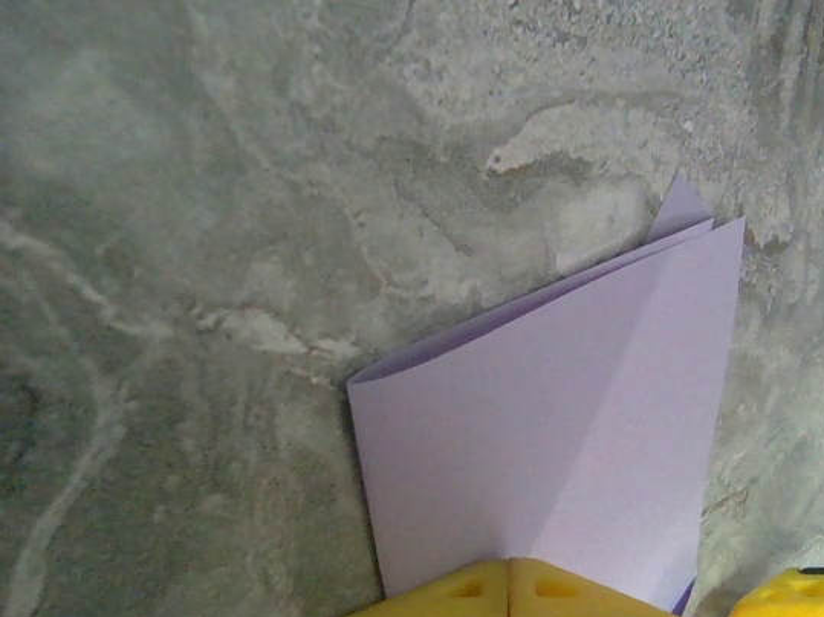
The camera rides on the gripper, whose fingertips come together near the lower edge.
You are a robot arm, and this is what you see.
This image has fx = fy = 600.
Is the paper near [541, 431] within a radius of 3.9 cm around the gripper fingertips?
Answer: yes
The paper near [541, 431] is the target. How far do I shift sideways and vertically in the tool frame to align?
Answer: 0.6 cm to the right / 2.2 cm up
